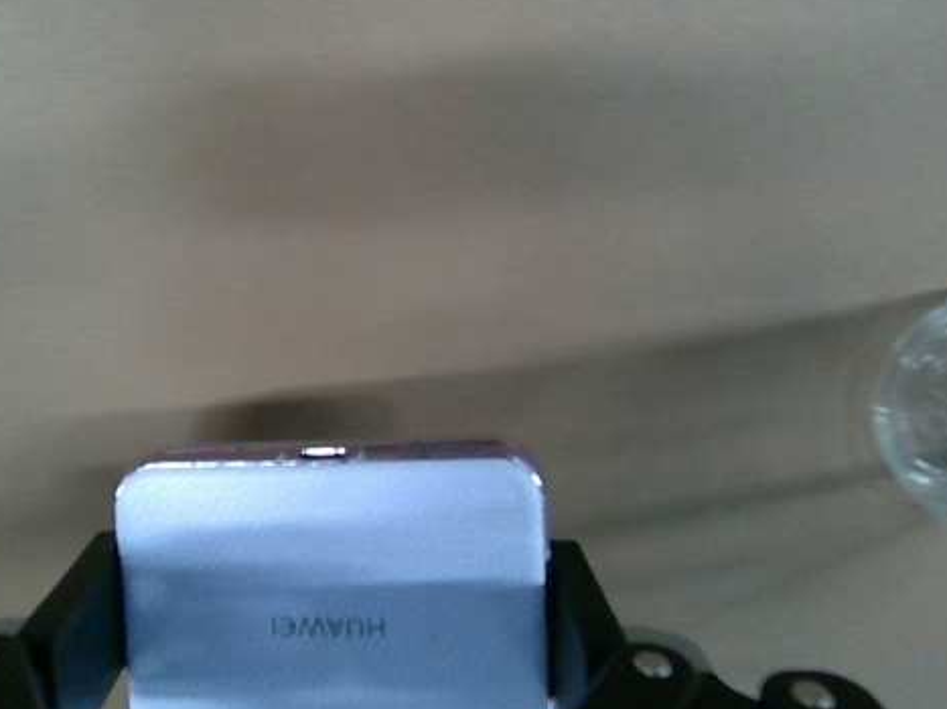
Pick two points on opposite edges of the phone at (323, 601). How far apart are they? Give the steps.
Real size ≈ 7.5 cm
Endpoints: (124, 601), (544, 601)
Apparent size = 544 − 124 = 420 px
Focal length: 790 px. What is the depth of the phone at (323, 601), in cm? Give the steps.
Depth = focal length × real size / apparent size = 790 × 7.5 / 420 = 14.1 cm
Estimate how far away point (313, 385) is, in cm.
17.6
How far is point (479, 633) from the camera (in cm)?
13.9
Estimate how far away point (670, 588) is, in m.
0.20
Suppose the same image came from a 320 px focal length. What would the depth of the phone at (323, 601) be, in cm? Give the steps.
Depth = focal length × real size / apparent size = 320 × 7.5 / 420 = 5.7 cm
